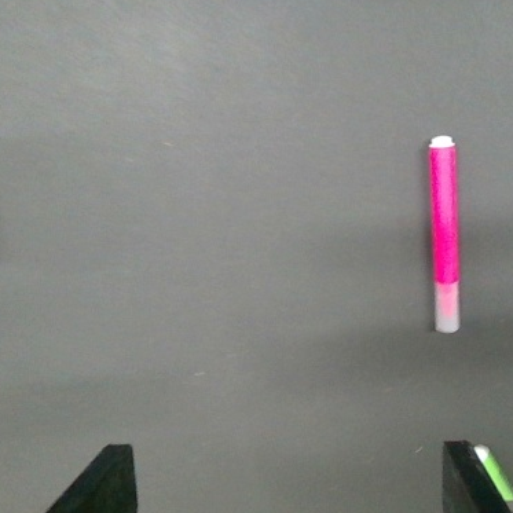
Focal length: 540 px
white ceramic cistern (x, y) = White ceramic cistern not found
left or right from the fingertips to the pink marker near (444, 234) = Right
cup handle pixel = Not in frame
